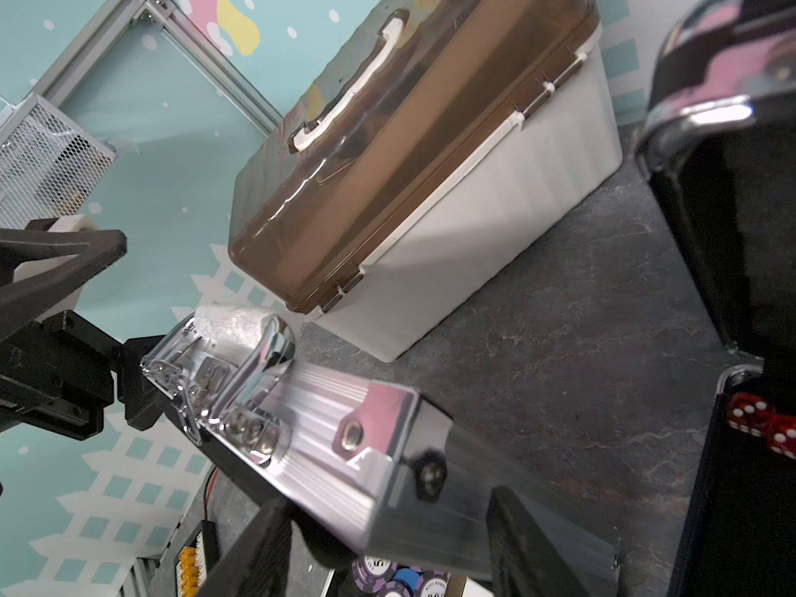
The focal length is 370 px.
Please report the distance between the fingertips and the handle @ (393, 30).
roughly 34.8 cm
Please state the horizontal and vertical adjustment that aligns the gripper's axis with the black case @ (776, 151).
Jog 9.8 cm to the right and 8.2 cm up.
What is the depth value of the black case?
Somewhere near 9.2 cm.
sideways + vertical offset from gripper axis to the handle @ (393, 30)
The in-plane displacement from the gripper axis to the handle @ (393, 30) amounts to 0.5 cm to the right and 15.2 cm up.
